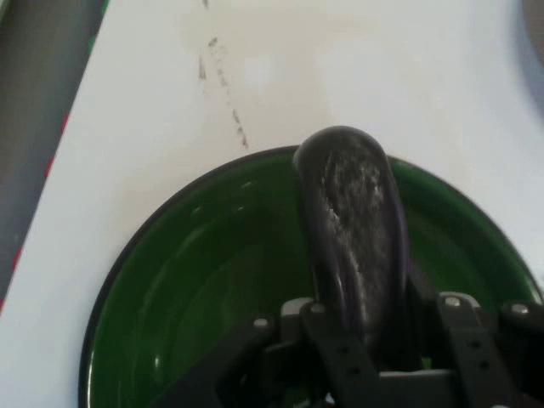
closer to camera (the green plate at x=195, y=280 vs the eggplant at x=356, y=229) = eggplant
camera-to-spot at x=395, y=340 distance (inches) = 6.1
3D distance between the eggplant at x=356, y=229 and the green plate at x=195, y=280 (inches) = 5.2
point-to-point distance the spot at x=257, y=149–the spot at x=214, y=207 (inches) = 2.1
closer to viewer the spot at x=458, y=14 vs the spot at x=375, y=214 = spot at x=375, y=214
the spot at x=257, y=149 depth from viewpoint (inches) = 12.2
